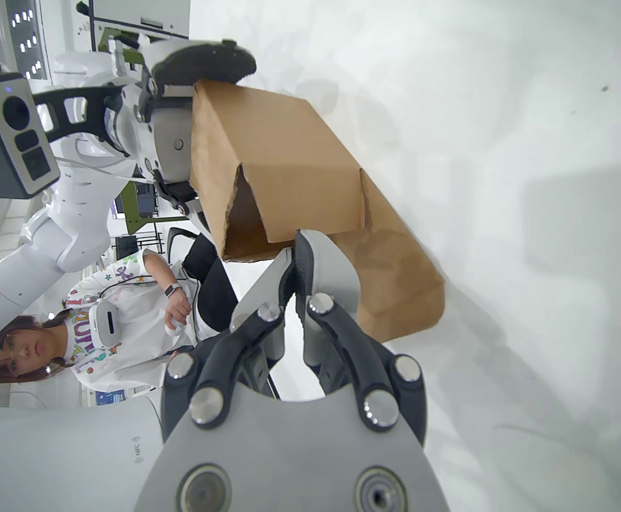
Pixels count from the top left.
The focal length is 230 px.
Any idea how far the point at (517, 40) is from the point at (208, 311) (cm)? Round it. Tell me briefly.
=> Just about 89 centimeters.
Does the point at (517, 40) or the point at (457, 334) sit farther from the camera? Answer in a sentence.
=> The point at (457, 334) is the farther one.
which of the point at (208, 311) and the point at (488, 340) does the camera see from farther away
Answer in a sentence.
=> The point at (208, 311) is the farther one.
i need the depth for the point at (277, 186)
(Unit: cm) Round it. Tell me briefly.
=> Looks like 12 centimeters.
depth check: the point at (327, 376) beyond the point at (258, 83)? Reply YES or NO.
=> NO
